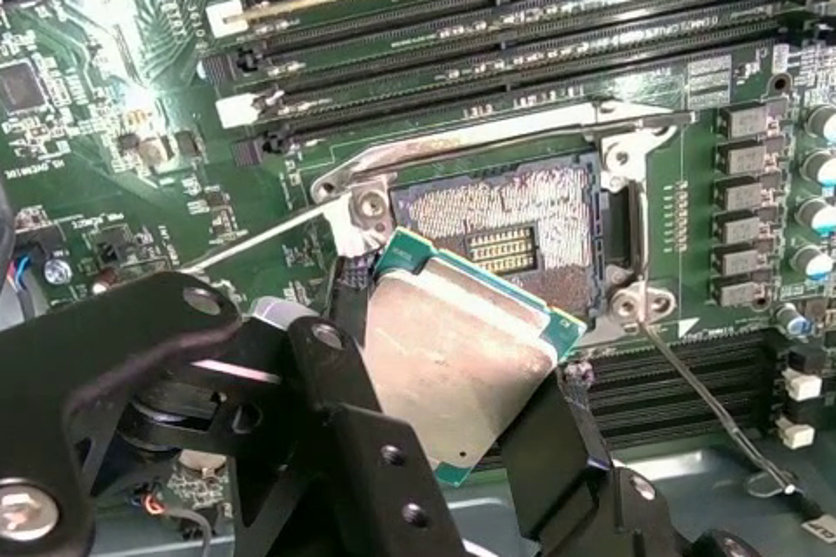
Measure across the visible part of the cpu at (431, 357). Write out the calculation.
Real size ≈ 3.9 cm
Opposite edges: (367, 322), (523, 407)
Size in the image = √((523 − 367)² + (407 − 322)²) = 178 px
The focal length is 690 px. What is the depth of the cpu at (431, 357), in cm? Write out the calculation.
Depth = focal length × real size ÷ size in the image = 690 × 3.9 ÷ 178 = 15.1 cm
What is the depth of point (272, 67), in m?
0.17
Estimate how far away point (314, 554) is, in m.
0.08
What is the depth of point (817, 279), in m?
0.20
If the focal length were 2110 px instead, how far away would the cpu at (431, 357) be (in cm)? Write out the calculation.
Depth = focal length × real size ÷ size in the image = 2110 × 3.9 ÷ 178 = 46.2 cm
